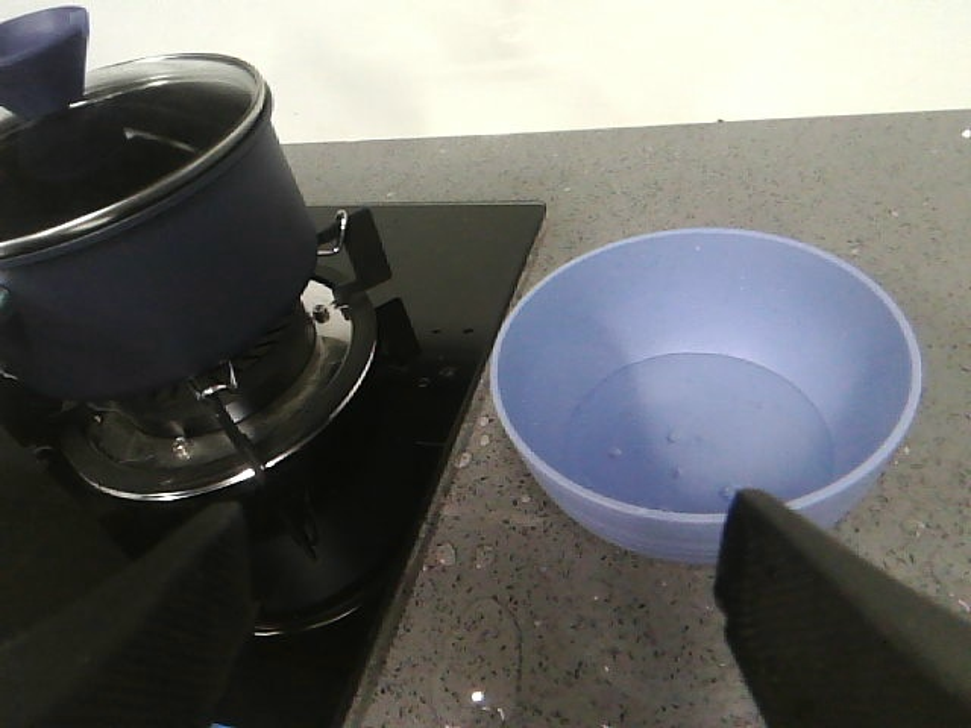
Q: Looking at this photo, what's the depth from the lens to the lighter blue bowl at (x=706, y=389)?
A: Approx. 33.2 centimetres.
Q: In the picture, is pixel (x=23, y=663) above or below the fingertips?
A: Below.
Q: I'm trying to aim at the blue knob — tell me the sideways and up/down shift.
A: 17.0 centimetres left, 7.8 centimetres up.
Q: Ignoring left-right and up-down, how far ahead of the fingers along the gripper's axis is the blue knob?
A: Approx. 21.2 centimetres.
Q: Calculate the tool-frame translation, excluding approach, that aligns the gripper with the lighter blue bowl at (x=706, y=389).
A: 9.8 centimetres right, 6.3 centimetres down.
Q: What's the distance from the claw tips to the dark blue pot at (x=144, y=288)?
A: Approx. 23.1 centimetres.
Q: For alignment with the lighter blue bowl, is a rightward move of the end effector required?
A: Yep.
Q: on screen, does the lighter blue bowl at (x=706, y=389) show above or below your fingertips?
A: Above.
